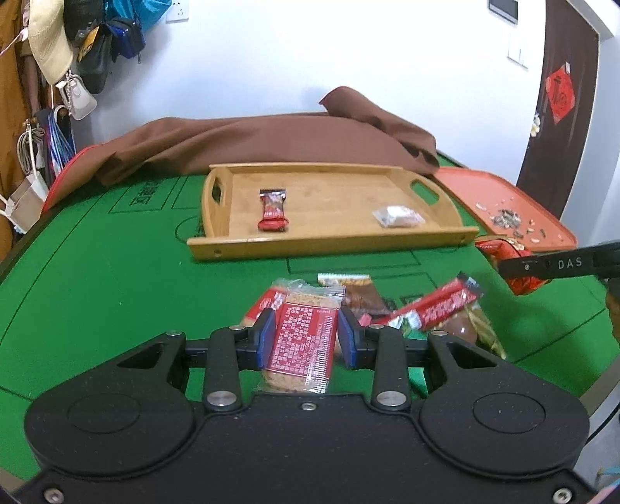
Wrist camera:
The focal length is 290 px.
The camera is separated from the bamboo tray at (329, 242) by 0.320 meters.
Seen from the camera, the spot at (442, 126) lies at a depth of 1.090 meters.
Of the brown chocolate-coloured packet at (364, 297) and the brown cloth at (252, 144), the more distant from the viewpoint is the brown cloth.
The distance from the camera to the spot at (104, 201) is 0.408 meters.
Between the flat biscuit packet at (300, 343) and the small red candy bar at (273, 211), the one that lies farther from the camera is the small red candy bar.
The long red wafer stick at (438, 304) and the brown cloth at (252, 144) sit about 0.430 meters from each other.
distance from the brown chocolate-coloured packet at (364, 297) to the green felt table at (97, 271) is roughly 0.294 meters
